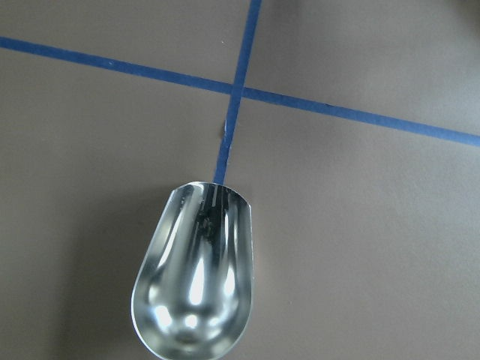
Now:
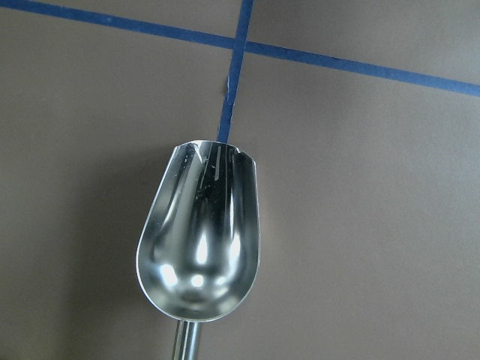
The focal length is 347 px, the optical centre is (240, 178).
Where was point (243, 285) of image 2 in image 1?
[236, 326]
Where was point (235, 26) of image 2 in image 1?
[233, 73]
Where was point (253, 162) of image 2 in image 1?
[248, 204]
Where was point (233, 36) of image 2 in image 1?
[231, 82]
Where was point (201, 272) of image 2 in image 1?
[195, 312]
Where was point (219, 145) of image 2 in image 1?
[215, 187]
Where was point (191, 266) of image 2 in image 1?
[185, 306]
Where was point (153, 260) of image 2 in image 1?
[147, 302]
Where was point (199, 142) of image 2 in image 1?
[196, 184]
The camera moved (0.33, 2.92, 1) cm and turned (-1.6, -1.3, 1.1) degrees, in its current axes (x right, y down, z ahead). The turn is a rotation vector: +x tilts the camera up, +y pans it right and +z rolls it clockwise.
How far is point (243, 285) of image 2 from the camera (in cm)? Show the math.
In image 1: (236, 326)
Lens distortion: small
Without the rotation = (236, 326) rotated by (1.6, 1.3, -1.1) degrees = (247, 315)
Disparity in y = 315 - 285 = 30 px
Pixels from centre = 315 - 178 = 137 px
Depth = (focal length × move down - pixels from centre × move ahead) / disparity = (347 × 2.92 - 137 × 1) / 30 = (1013.24 - 137) / 30 = 876.24 / 30 = 29.2 cm
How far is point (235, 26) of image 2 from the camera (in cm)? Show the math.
In image 1: (233, 73)
Lens distortion: small
Without the rotation = (233, 73) rotated by (1.6, 1.3, -1.1) degrees = (239, 62)
Disparity in y = 62 - 26 = 36 px
Pixels from centre = 62 - 178 = -116 px
Depth = (focal length × move down - pixels from centre × move ahead) / disparity = (347 × 2.92 - (-116) × 1) / 36 = (1013.24 - (-116)) / 36 = 1129.24 / 36 = 31.4 cm
